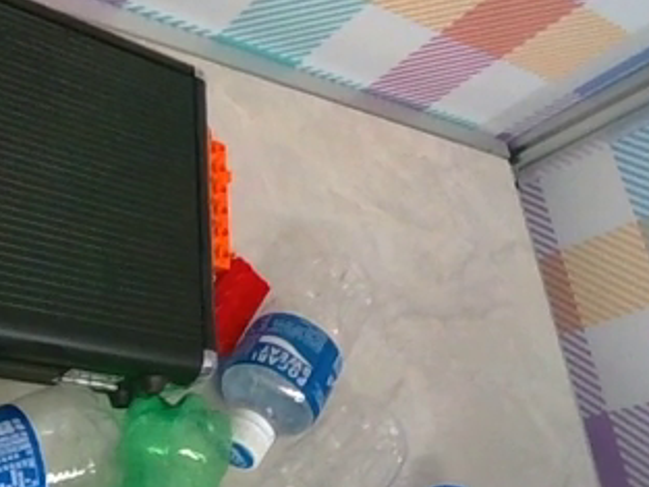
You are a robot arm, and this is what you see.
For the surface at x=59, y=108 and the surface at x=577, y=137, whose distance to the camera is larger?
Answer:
surface at x=577, y=137
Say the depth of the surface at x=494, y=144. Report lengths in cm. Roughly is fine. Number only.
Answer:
91
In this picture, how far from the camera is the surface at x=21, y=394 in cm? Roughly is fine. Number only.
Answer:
42
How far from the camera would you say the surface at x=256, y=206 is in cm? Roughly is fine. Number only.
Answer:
60
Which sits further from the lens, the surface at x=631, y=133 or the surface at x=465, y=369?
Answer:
surface at x=631, y=133
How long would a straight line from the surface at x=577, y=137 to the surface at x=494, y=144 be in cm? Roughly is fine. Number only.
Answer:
9
